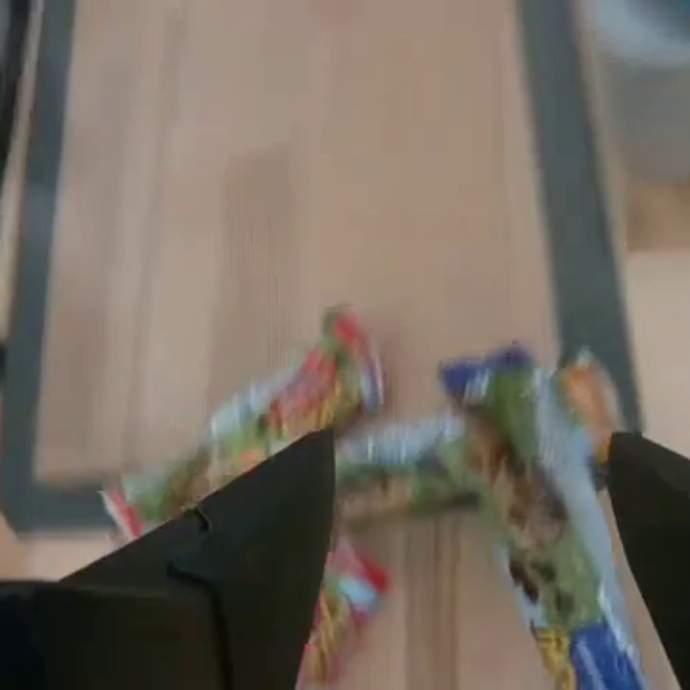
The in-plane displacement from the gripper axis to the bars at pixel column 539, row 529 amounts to 3.2 cm to the right and 7.3 cm down.
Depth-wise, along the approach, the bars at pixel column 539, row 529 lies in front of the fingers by 7.6 cm.
